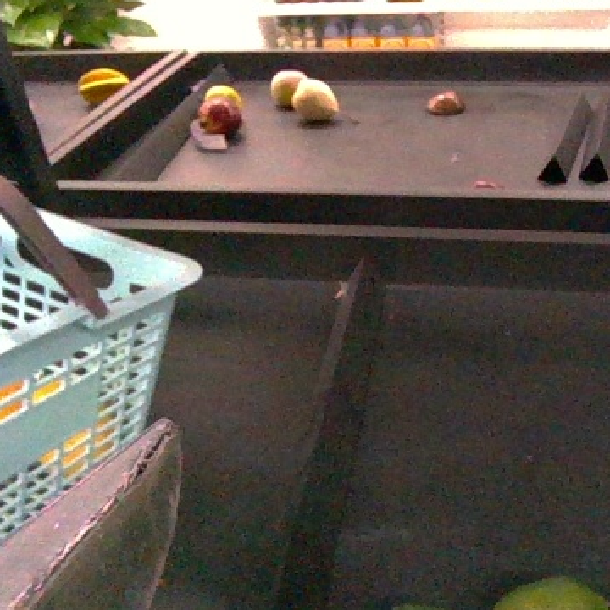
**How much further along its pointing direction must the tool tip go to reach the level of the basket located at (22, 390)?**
22.3 cm

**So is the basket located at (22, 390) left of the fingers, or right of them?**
left

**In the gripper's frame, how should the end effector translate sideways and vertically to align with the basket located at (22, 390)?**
22.2 cm left, 16.3 cm down

